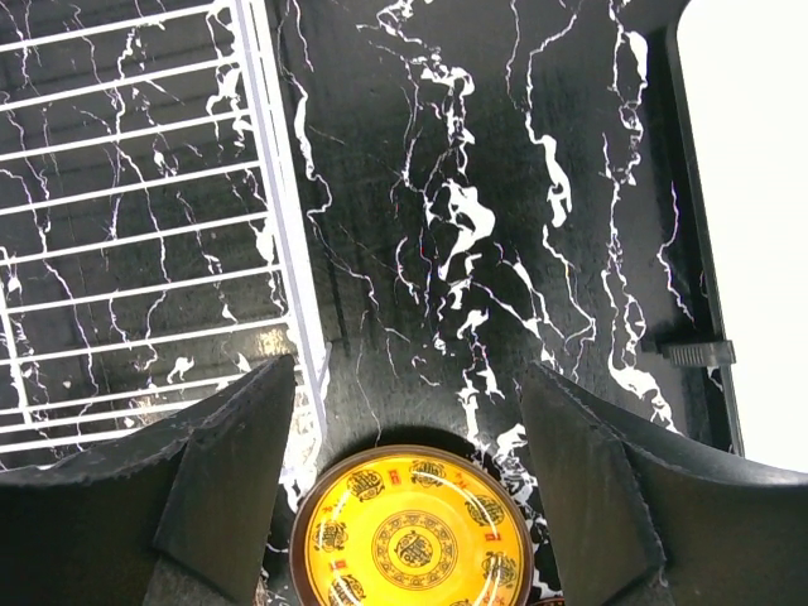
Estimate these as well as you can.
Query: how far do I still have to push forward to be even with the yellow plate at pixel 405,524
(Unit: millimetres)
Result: 16mm.
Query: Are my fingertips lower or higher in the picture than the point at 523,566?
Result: Higher.
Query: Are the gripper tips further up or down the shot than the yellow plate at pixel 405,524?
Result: Up.
